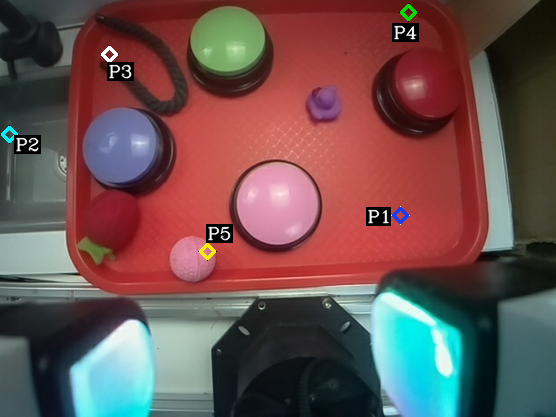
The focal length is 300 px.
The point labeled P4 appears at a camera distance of 316 mm.
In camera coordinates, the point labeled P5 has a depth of 262 mm.
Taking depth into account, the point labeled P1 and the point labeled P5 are 190 mm apart.
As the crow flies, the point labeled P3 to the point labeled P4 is 322 mm.
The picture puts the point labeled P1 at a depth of 300 mm.
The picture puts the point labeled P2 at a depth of 286 mm.
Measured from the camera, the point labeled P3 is 294 mm away.
